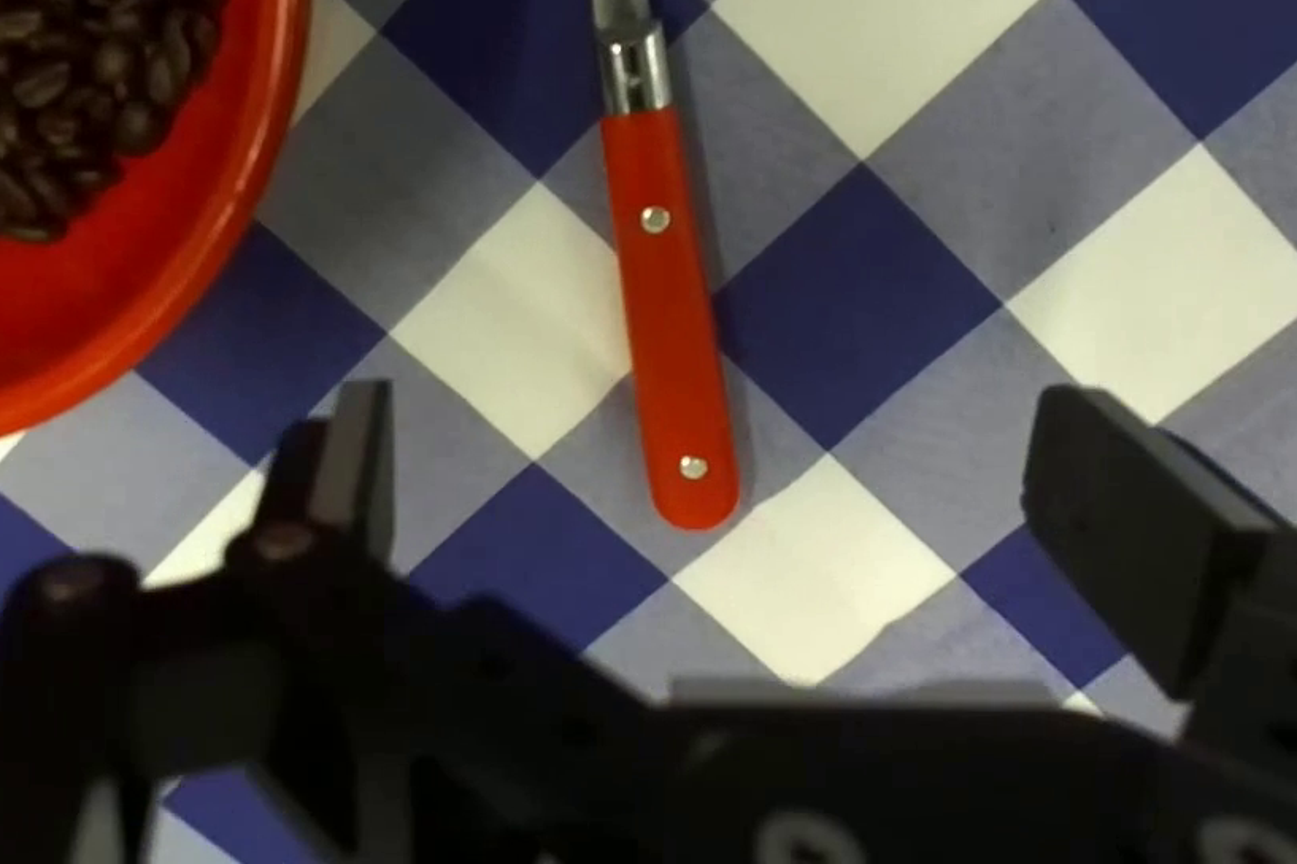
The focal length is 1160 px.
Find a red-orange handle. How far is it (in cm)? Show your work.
Pixel: (672, 334)
Endpoints: (627, 326), (712, 313)
Apparent size = √((712 - 627)² + (326 - 313)²) = 86 px
Physical size ≈ 1.6 cm
Distance from the camera = focal length × physical size / apparent size = 1160 × 1.6 / 86 = 21.6 cm
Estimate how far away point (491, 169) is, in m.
0.217
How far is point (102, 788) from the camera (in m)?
0.083
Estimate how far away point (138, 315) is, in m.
0.175
